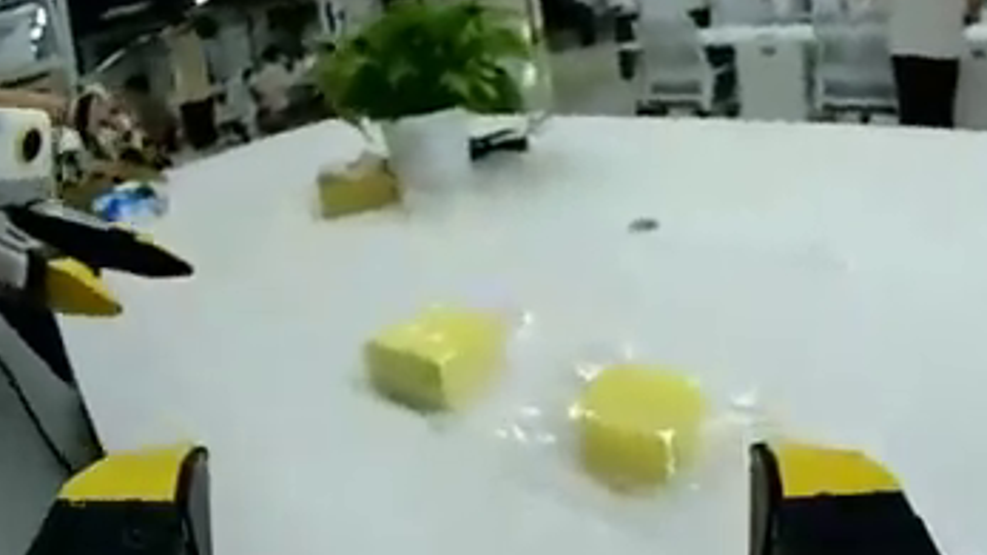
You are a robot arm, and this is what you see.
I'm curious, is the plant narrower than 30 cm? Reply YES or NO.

YES.

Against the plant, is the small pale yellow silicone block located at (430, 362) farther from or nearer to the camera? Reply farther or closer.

Closer.

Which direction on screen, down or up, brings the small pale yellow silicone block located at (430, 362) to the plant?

Up.

